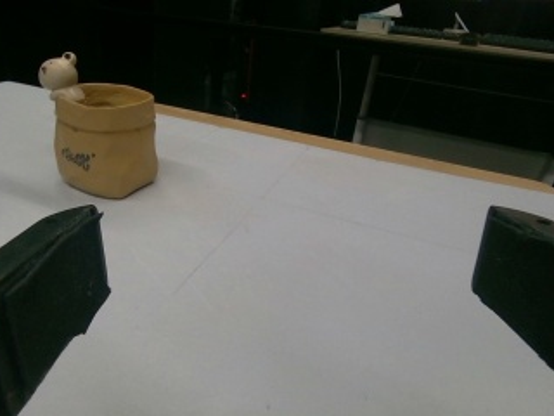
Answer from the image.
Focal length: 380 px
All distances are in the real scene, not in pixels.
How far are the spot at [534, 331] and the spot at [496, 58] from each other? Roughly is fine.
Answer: 44 inches
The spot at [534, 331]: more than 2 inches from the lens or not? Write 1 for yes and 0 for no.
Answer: 1
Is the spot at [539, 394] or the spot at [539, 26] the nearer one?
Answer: the spot at [539, 394]
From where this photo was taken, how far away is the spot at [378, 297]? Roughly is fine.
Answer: 9 inches
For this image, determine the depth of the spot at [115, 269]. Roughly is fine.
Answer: 9 inches
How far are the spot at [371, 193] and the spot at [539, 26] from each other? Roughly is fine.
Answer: 59 inches
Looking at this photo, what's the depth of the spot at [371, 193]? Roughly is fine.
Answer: 14 inches
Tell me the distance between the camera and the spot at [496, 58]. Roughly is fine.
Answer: 39 inches
